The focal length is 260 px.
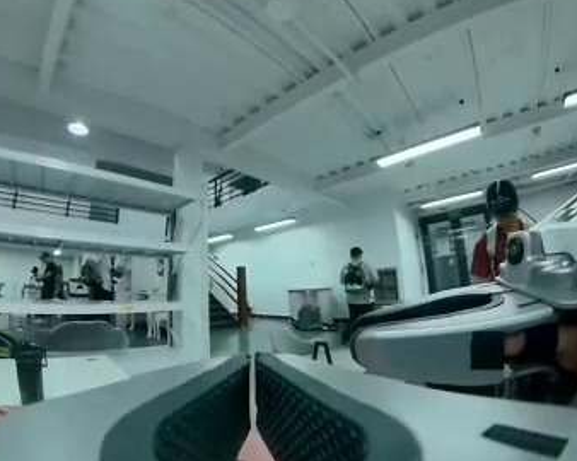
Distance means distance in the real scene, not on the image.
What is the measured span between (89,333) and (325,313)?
13.084 ft

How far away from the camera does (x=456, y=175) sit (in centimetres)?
454.6

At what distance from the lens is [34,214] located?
4.360m

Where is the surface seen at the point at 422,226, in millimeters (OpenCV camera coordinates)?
(2986, -83, 5529)

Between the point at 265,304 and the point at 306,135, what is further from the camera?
the point at 265,304

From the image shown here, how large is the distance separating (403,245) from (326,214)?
5.255ft

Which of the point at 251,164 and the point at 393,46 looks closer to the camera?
the point at 393,46

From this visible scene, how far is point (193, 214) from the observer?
7.157 ft

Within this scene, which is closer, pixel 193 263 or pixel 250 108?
pixel 193 263

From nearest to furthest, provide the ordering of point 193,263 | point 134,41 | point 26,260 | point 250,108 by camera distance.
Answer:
point 134,41 < point 193,263 < point 250,108 < point 26,260

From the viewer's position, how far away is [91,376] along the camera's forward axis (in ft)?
2.629

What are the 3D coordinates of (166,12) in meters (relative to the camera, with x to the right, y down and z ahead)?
(-0.790, -1.500, 1.310)

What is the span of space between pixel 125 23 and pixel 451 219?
622.7 cm

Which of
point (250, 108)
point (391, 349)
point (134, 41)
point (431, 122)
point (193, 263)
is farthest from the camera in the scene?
point (431, 122)

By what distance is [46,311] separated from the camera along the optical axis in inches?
39.89

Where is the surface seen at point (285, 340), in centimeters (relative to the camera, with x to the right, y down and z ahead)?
(-0.8, 91.1, 205.2)

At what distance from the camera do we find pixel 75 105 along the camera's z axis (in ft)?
5.569

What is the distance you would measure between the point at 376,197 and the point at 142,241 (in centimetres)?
430.7

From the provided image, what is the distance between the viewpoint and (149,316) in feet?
12.492

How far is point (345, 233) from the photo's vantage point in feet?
16.586

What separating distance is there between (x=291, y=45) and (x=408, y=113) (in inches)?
65.29

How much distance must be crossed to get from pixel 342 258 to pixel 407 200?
1888mm

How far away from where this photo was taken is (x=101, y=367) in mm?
920
